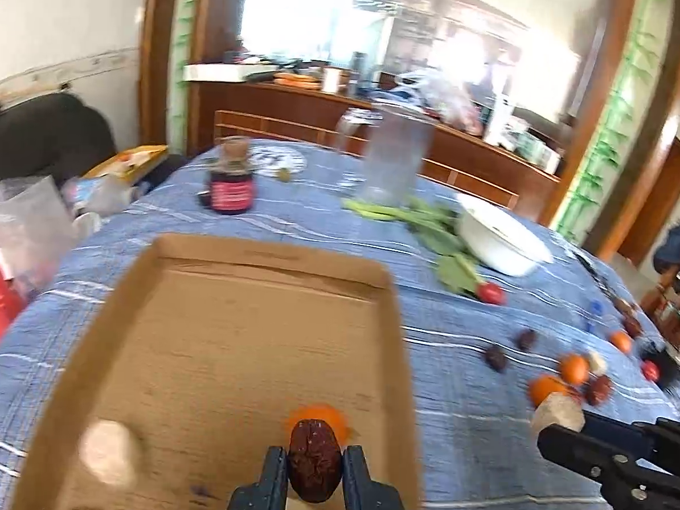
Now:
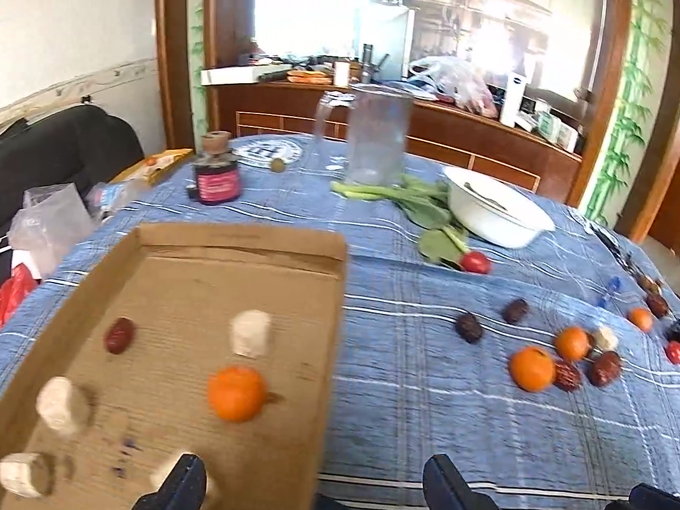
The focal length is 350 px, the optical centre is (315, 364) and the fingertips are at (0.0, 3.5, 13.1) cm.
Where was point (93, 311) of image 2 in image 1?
[118, 332]
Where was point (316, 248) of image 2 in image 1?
[358, 275]
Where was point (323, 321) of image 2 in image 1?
[377, 352]
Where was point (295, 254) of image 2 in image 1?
[335, 279]
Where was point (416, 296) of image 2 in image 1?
[445, 326]
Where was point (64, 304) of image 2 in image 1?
[90, 324]
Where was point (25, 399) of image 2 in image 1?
[56, 444]
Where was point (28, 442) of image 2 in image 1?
[63, 494]
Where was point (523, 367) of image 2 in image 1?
[544, 394]
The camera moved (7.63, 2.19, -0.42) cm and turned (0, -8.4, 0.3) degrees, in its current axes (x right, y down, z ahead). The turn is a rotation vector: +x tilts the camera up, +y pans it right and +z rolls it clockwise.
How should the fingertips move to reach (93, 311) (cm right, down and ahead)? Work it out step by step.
In image 1: (118, 332)
Lens distortion: too large to triangulate
Estimated depth ≈ 24.8 cm
Right of the camera ≈ -18.6 cm
Down from the camera ≈ -4.4 cm
Offset = (right, down, depth) - fingertips = (-18.6, -4.4, 24.8) - (0.0, 3.5, 13.1) = (-18.6, -7.9, 11.7) cm
Would the fingertips close on that exact spot? no
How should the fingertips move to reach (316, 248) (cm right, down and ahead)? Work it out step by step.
In image 1: (358, 275)
Lens distortion: small
With the camera's turn undone = (358, 275) rotated by (0, 8.4, -0.3) degrees = (411, 272)
Parallax in x = 411 - 316 = 95 px
Pixels from centre = 411 - 315 = 96 px
Depth = (focal length * move right - pixels from centre * move ahead) / parallax = (350 * 7.63 - 96 * (-0.42)) / 95 = (2670.5 - (-40.32)) / 95 = 2710.82 / 95 = 28.5 cm
Right of the camera ≈ 0.1 cm
Down from the camera ≈ -9.8 cm
Offset = (right, down, depth) - fingertips = (0.1, -9.8, 28.5) - (0.0, 3.5, 13.1) = (0.1, -13.3, 15.4) cm
Would the fingertips close on that exact spot? no
